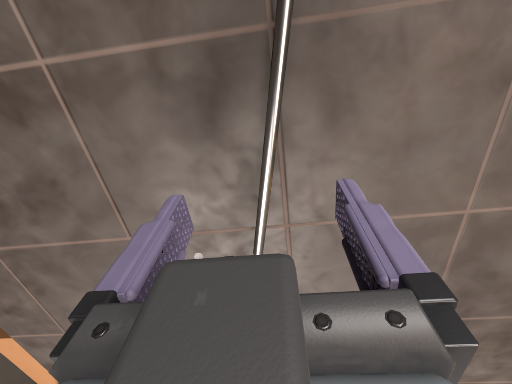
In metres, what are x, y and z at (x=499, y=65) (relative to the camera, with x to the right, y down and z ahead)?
(0.160, -0.083, 0.161)

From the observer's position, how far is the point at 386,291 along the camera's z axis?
0.220 ft

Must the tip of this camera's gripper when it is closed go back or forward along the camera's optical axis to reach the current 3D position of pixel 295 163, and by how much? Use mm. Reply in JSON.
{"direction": "forward", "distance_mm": 43}

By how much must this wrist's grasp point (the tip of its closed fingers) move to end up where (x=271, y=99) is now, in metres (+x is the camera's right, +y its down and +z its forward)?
(0.008, -0.072, 0.008)

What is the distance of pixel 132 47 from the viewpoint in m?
0.164

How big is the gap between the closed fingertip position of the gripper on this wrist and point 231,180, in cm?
6.1

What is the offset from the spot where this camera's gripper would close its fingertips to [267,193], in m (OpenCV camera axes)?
(0.007, -0.008, 0.043)

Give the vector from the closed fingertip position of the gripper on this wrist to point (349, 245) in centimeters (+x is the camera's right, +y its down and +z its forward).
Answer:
(4.6, 1.9, -3.0)

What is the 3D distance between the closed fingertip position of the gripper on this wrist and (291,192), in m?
0.064

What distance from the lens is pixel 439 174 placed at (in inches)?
7.90

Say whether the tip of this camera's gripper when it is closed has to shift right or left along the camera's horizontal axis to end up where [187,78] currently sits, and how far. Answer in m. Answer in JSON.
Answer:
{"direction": "left", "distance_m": 0.051}

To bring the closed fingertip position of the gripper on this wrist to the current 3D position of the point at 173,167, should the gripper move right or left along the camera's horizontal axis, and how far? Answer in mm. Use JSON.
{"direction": "left", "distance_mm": 73}

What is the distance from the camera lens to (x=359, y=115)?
7.08 inches

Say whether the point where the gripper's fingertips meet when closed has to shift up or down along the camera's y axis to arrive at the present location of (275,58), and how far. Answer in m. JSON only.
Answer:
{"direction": "up", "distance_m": 0.093}

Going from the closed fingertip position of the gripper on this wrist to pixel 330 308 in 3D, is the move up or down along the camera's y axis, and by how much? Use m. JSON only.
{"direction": "down", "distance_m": 0.022}

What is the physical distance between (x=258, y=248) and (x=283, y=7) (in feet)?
0.614

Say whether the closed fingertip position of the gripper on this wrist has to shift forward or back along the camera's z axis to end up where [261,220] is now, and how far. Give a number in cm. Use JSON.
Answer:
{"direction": "forward", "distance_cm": 5.8}

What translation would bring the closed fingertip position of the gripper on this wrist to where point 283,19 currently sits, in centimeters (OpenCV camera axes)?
(1.4, -11.1, -1.3)
